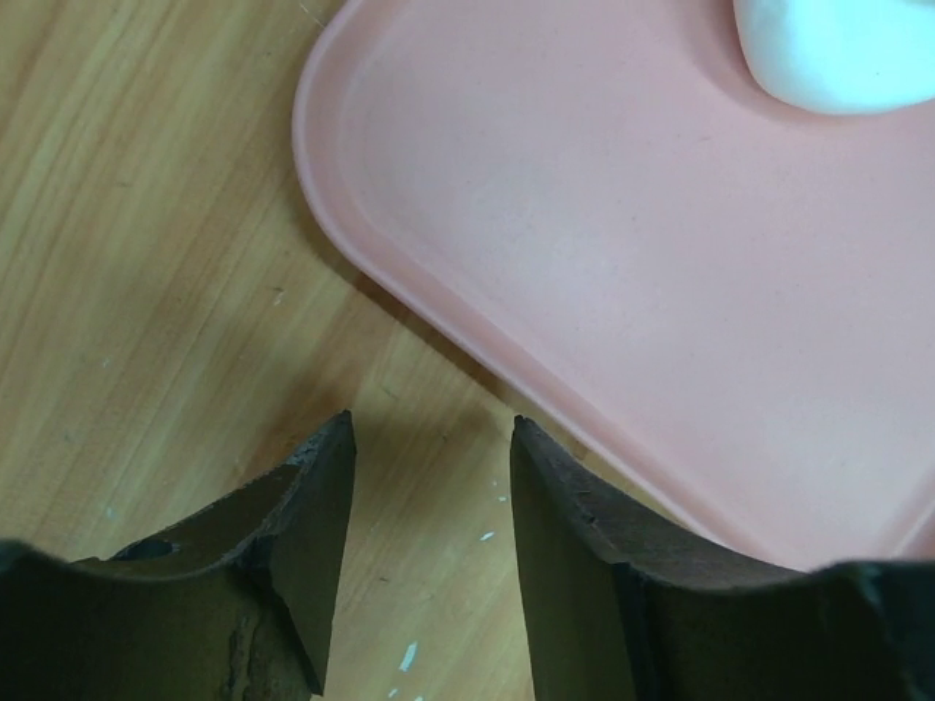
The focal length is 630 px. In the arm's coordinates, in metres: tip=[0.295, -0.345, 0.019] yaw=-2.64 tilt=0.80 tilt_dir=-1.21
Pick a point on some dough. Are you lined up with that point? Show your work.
Dough: at (850, 57)
Going straight down, the gripper lands at: (427, 423)
Offset right in the picture ≈ 0.091 m
Offset up in the picture ≈ 0.087 m
Picture right, in the arm's axes = (cos(yaw), sin(yaw)) = (cos(-2.64), sin(-2.64)) = (-0.877, -0.481)
Picture up, in the arm's axes = (-sin(yaw), cos(yaw)) = (0.481, -0.877)
Move = offset right * picture right + offset up * picture up = 0.091 * (-0.877, -0.481) + 0.087 * (0.481, -0.877) = (-0.038, -0.120) m
Goal = tip + move = (0.295, -0.345) + (-0.038, -0.120) = (0.257, -0.465) m
Distance to move = sqrt((-0.038)^2 + (-0.120)^2) = 0.126 m
Lined up (within 0.02 m)? 0.126 >= 0.02, so no
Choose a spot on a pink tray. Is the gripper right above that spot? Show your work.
Pink tray: at (738, 270)
Going straight down, the gripper lands at: (427, 423)
Offset right in the picture ≈ 0.082 m
Offset up in the picture ≈ 0.039 m
Picture right, in the arm's axes = (cos(yaw), sin(yaw)) = (cos(-2.64), sin(-2.64)) = (-0.877, -0.481)
Picture up, in the arm's axes = (-sin(yaw), cos(yaw)) = (0.481, -0.877)
Move = offset right * picture right + offset up * picture up = 0.082 * (-0.877, -0.481) + 0.039 * (0.481, -0.877) = (-0.053, -0.074) m
Goal = tip + move = (0.295, -0.345) + (-0.053, -0.074) = (0.242, -0.419) m
Distance to move = sqrt((-0.053)^2 + (-0.074)^2) = 0.091 m
Lined up (within 0.02 m)? 0.091 >= 0.02, so no
